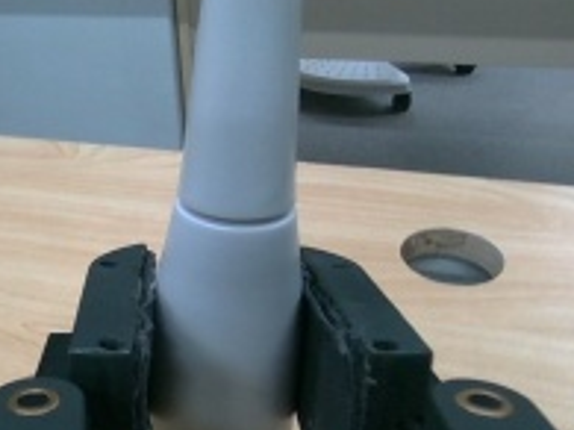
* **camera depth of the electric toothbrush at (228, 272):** 84 millimetres
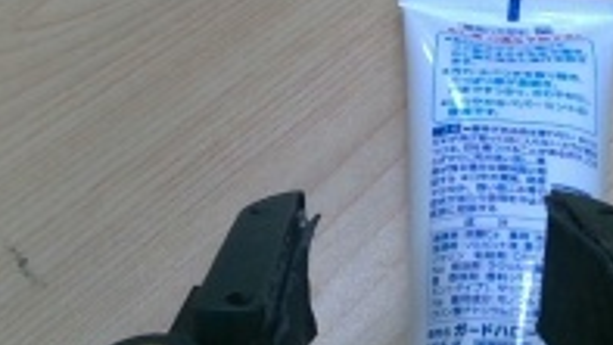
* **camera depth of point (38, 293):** 188 millimetres
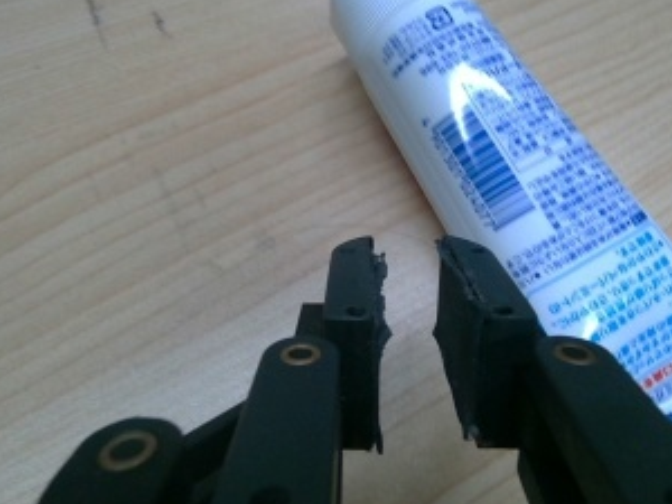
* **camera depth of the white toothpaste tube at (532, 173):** 117 millimetres
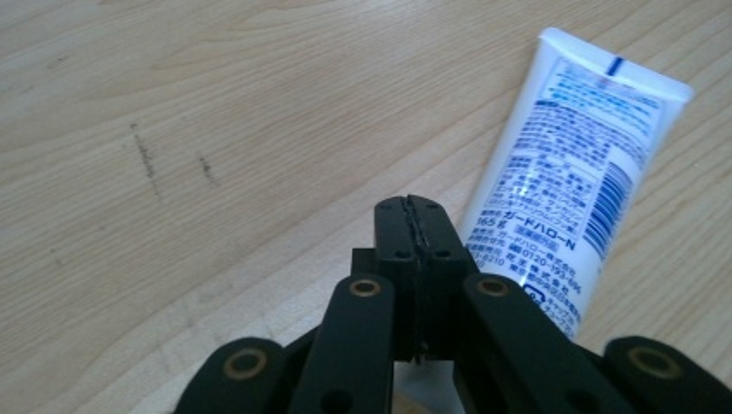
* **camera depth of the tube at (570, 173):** 126 millimetres
